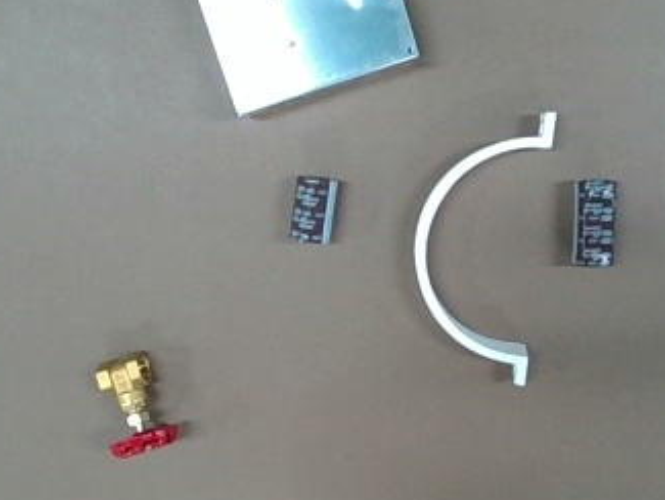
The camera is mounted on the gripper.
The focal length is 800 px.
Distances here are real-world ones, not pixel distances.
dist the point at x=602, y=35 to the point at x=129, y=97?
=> roughly 34.5cm
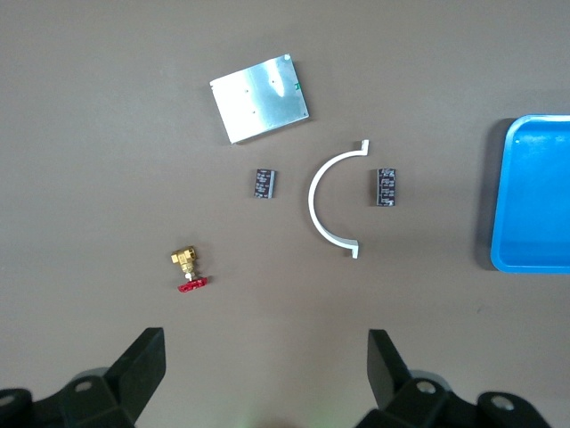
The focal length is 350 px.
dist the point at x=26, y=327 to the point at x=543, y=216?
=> roughly 97.2cm
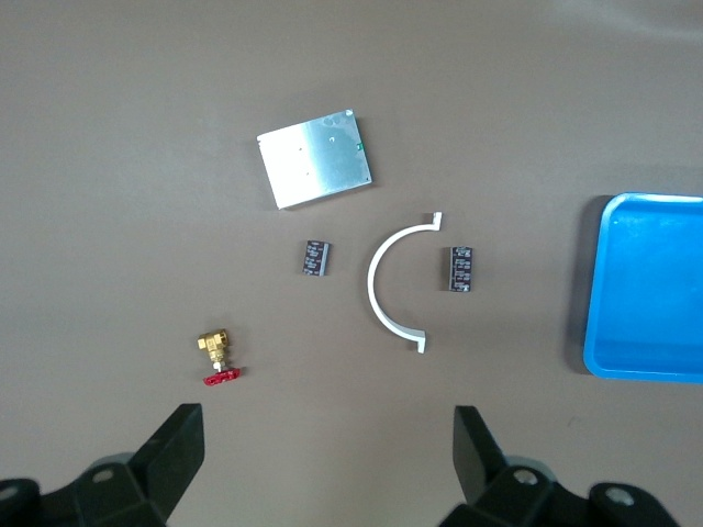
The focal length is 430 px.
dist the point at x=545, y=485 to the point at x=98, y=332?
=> roughly 67.8cm
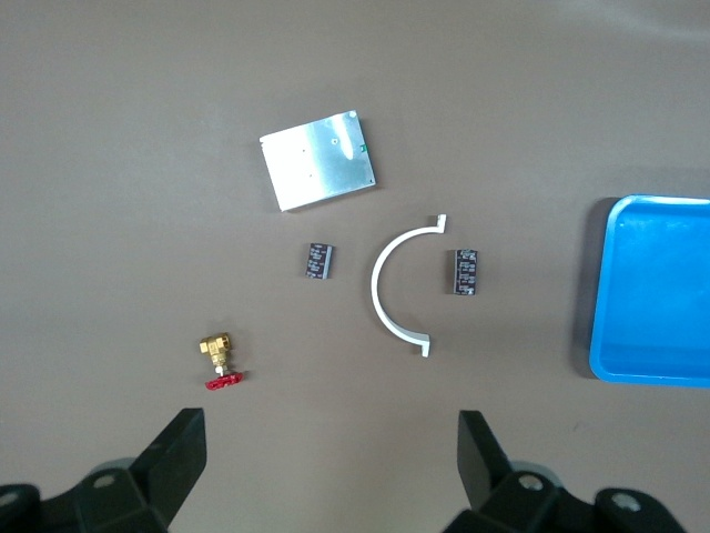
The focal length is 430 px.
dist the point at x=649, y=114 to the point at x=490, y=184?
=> roughly 23.8cm
